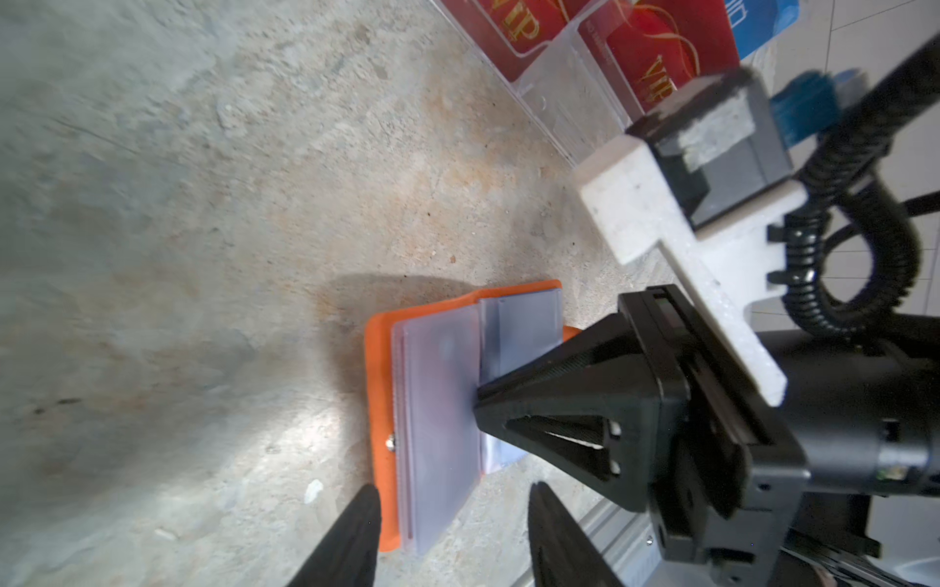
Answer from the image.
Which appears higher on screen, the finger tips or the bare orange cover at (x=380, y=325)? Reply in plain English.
In the image, the bare orange cover at (x=380, y=325) appears higher than the finger tips.
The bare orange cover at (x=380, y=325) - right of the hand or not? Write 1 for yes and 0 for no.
0
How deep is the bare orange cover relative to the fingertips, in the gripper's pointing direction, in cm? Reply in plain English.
That'd be 5.6 centimetres.
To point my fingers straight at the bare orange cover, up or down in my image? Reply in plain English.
Shift up, then it points at the bare orange cover.
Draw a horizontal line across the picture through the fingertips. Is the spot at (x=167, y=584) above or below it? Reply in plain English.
The spot at (x=167, y=584) appears below the fingertips in the picture.
